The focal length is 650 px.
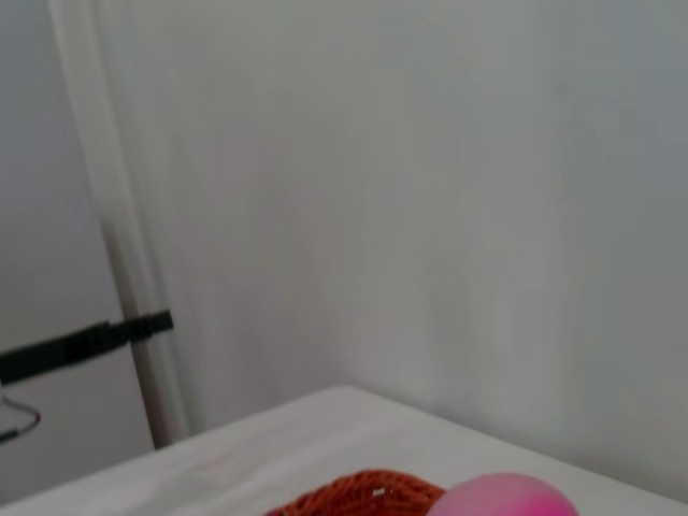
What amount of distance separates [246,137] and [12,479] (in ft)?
2.578

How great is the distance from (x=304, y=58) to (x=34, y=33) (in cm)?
77.3

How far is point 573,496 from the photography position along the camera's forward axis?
47.6 centimetres

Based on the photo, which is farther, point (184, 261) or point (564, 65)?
point (184, 261)

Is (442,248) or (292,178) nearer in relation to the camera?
(442,248)

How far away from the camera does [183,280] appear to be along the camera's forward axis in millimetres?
1159

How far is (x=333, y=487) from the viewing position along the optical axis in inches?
19.33

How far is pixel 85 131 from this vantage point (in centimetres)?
129.9

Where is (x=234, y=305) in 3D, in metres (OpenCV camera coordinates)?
(-0.181, 0.072, 1.011)

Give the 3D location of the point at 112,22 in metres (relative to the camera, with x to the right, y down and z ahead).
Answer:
(-0.418, -0.416, 1.151)

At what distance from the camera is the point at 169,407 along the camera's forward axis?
1385 mm

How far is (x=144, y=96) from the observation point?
1.112 m

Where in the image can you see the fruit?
[505, 498]

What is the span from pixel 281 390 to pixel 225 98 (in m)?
0.422

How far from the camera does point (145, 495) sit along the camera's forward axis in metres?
0.616

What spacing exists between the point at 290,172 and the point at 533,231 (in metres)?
0.360

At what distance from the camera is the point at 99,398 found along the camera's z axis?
4.227 ft

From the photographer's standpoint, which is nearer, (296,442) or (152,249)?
(296,442)
